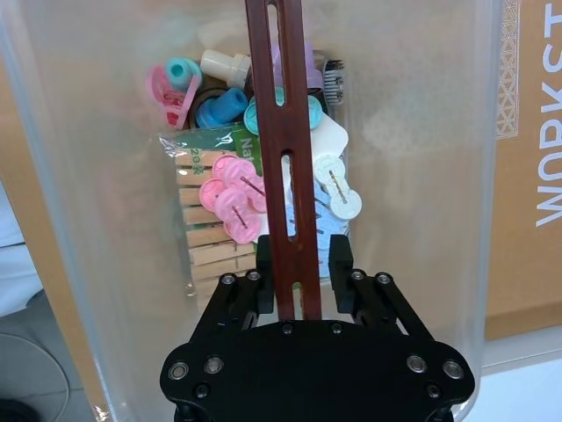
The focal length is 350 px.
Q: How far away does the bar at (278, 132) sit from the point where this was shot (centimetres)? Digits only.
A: 14.2
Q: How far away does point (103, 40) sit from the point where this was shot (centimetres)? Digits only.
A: 26.6
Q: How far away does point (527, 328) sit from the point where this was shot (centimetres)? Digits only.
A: 38.1
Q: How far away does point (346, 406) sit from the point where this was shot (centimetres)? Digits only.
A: 9.6
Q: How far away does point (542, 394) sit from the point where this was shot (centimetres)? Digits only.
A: 36.4
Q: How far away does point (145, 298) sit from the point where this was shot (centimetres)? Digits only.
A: 33.0
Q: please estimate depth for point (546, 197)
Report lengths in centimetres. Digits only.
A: 33.7
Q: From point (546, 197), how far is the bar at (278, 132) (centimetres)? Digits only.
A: 32.9
